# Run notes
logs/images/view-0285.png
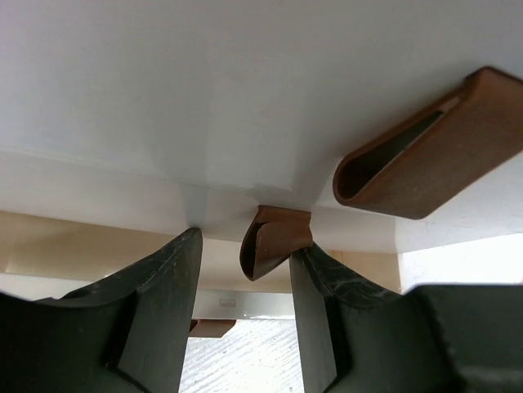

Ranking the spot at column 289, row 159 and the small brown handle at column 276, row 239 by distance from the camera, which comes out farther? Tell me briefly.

The small brown handle at column 276, row 239 lies farther out.

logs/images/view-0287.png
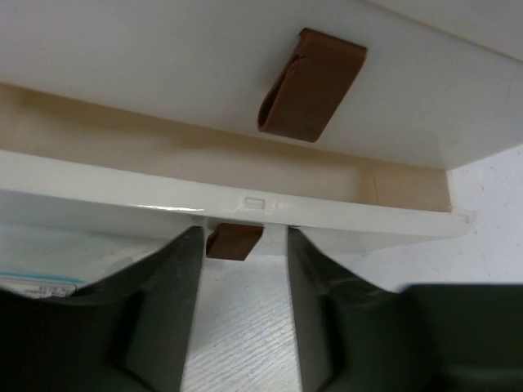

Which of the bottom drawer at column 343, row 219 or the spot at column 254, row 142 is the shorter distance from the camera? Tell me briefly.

The bottom drawer at column 343, row 219 is the nearer one.

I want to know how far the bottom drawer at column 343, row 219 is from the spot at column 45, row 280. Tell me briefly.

The distance is about 130 mm.

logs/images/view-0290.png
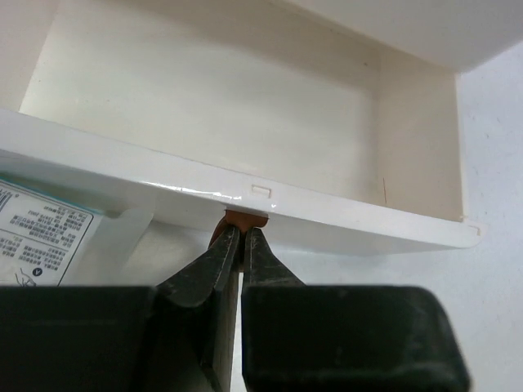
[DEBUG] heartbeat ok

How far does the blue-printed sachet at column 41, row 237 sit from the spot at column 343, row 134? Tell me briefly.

Approximately 207 mm.

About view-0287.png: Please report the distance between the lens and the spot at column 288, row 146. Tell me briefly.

Somewhere near 237 mm.

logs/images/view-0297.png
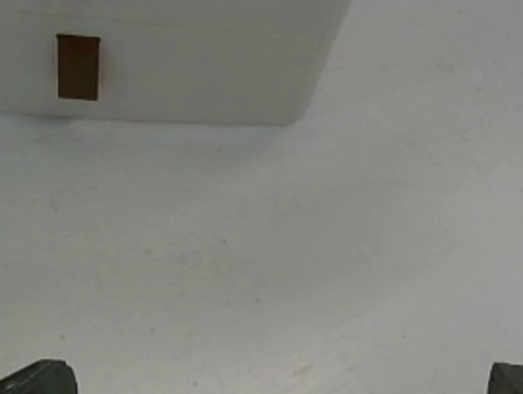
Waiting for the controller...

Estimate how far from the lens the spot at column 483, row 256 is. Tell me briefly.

Depth: 445 mm.

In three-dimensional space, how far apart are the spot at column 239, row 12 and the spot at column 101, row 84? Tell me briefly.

About 85 mm, straight-line.

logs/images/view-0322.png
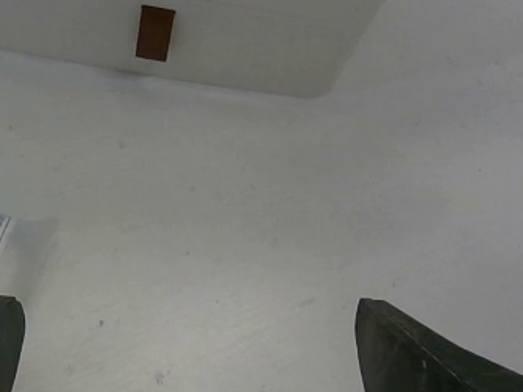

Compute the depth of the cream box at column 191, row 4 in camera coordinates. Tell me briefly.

366 mm or so.

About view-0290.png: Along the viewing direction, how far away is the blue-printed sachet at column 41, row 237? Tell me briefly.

The depth is 125 mm.

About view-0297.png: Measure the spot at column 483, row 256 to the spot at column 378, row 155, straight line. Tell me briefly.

It's about 88 mm.

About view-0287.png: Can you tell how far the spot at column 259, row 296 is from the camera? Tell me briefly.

Around 202 mm.

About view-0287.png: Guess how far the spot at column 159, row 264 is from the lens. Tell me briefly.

It's roughly 97 mm from the lens.

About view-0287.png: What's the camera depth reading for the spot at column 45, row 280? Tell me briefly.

It's 133 mm away.

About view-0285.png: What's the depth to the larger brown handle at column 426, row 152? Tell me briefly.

56 mm, roughly.

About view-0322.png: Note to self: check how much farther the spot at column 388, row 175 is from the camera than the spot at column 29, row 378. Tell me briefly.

Around 128 mm deeper.

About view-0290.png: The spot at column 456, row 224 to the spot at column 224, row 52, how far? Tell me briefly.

Estimated: 180 mm.

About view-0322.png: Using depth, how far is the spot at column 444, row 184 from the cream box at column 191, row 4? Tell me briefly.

Roughly 217 mm in a straight line.

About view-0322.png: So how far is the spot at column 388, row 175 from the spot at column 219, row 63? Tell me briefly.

~140 mm

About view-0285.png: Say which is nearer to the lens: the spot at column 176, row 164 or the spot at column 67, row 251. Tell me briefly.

The spot at column 176, row 164 is closest.

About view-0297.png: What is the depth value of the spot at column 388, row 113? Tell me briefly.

The spot at column 388, row 113 sits about 490 mm away.

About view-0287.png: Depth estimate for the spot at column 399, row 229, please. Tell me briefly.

Somewhere near 153 mm.

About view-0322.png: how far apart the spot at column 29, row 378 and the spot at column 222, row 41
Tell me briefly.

Close to 234 mm.

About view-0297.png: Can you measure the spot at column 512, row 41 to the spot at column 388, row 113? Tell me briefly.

approx 131 mm

